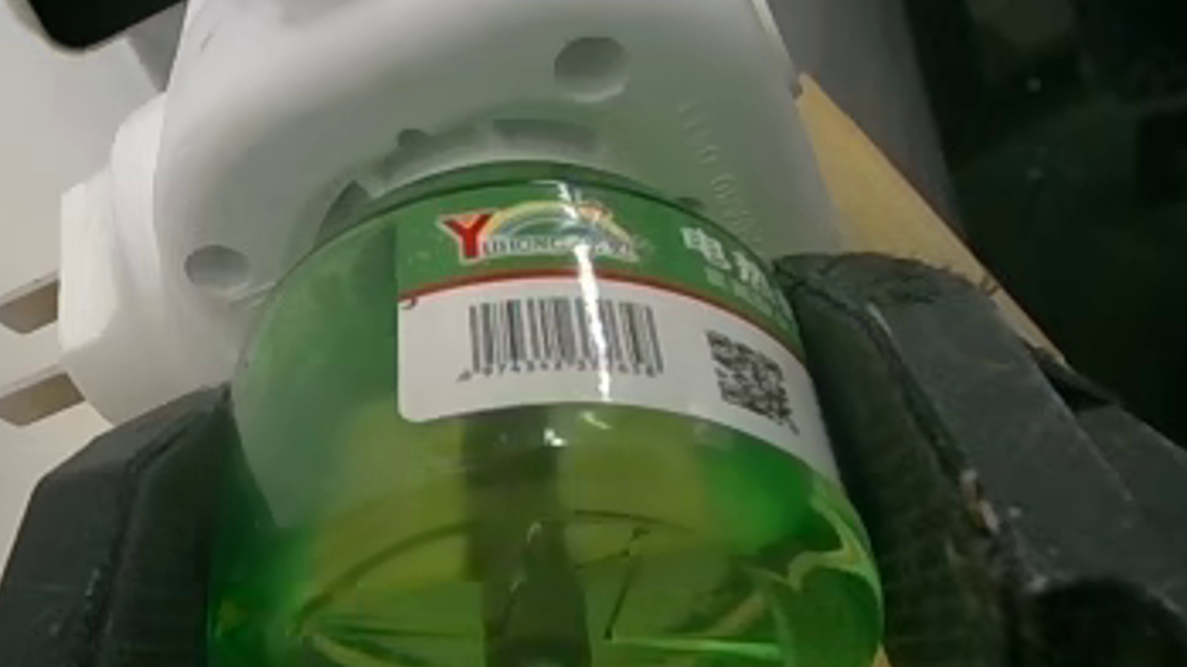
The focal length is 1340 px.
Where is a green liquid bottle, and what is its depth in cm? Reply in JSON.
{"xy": [559, 505], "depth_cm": 7.7}
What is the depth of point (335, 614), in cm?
8.2
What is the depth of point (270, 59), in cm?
10.3
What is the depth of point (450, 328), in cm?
8.3
